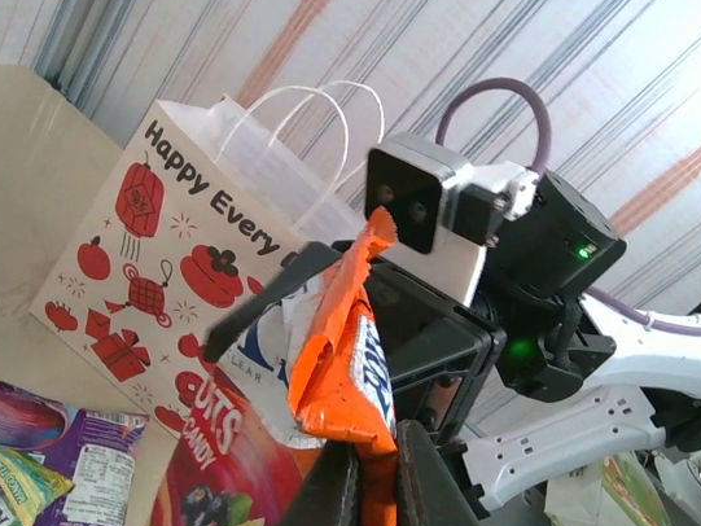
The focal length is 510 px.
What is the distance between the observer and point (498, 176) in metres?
0.215

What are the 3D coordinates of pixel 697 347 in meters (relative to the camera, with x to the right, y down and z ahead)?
(0.284, 0.069, 0.397)

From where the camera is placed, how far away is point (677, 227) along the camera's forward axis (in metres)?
0.676

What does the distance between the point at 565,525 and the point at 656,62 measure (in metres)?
0.671

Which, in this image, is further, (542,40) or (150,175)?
(542,40)

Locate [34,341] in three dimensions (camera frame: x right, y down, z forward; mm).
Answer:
(-301, 75, 488)

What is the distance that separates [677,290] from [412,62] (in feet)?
1.640

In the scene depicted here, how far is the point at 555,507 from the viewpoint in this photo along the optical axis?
2.537 ft

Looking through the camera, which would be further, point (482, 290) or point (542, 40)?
point (542, 40)

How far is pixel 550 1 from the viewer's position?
61.8cm

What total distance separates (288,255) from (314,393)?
0.320m

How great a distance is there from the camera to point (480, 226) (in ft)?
0.685

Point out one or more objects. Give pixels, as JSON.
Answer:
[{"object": "red fruit-candy packet", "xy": [214, 481]}]

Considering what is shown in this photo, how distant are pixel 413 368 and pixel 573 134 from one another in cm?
59.1

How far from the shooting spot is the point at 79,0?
739 millimetres

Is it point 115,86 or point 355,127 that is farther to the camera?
point 115,86

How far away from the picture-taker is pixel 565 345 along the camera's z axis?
1.021 feet

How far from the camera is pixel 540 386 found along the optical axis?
0.327 metres
